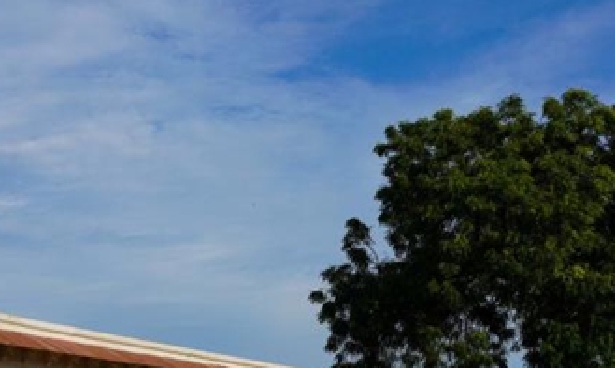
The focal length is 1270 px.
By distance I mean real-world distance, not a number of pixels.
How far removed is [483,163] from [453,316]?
2794 millimetres

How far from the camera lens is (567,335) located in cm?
1829

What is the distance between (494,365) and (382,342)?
6.32 ft

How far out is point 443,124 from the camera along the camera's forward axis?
20005mm

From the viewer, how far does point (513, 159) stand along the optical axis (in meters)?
18.6

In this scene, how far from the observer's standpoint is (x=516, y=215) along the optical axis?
59.1 ft

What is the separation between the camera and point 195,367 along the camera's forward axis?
142ft

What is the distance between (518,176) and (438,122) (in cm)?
237

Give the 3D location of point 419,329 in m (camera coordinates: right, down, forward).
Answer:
(1.71, 2.25, 19.64)

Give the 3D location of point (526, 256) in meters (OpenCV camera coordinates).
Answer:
(2.98, 1.01, 17.76)

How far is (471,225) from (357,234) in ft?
10.8

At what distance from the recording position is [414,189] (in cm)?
1956

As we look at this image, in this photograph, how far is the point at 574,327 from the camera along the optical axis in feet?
60.2

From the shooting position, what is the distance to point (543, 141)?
1914 centimetres

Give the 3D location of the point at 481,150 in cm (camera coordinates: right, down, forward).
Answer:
(262, -50, 1975)

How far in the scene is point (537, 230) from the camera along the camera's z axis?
18.0 metres
